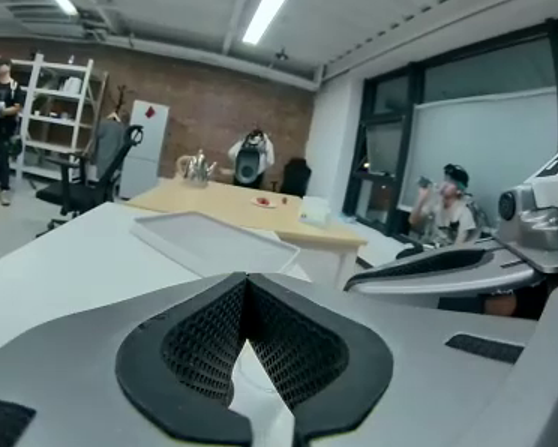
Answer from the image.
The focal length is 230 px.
### What distance separates the point at (x=348, y=195) from the camera?
12 ft.

### Tell me: the point at (x=65, y=242) or the point at (x=344, y=144), which is nearer the camera?
Closer: the point at (x=65, y=242)

### The point at (x=212, y=83) is it farther from camera than the point at (x=132, y=204)? Return a boolean.
true

### In three-dimensional space, how far apart are the point at (x=65, y=242) and the point at (x=348, y=195)?
Roughly 12 ft in a straight line.

### Estimate the distance from the camera to the point at (x=161, y=5).
About 6 ft.

